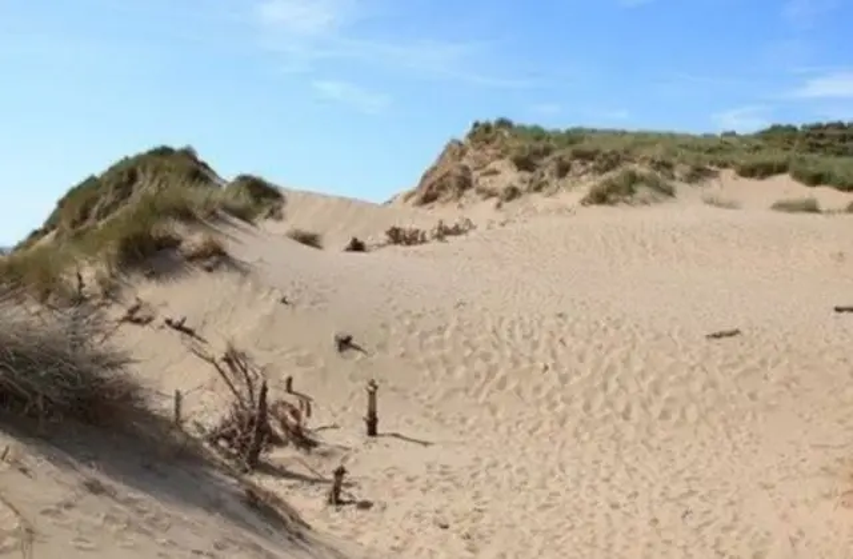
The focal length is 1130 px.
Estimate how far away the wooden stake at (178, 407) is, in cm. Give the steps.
Edge pixels: (178, 389), (177, 426)
Physical span ≈ 27.4 cm
Span in pixels = √((178 - 177)² + (426 - 389)²) = 37 px
Depth = focal length × physical span / span in pixels = 1130 × 27.4 / 37 = 836.8 cm
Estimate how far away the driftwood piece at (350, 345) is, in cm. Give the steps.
Edge pixels: (336, 349), (365, 350)
Physical span ≈ 33.6 cm
Span in pixels = √((365 - 336)² + (350 - 349)²) = 29 px
Depth = focal length × physical span / span in pixels = 1130 × 33.6 / 29 = 1309.2 cm
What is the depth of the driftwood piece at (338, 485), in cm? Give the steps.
Edge pixels: (340, 464), (334, 506)
Physical span ≈ 32.4 cm
Span in pixels = √((340 - 334)² + (506 - 464)²) = 42 px
Depth = focal length × physical span / span in pixels = 1130 × 32.4 / 42 = 871.7 cm
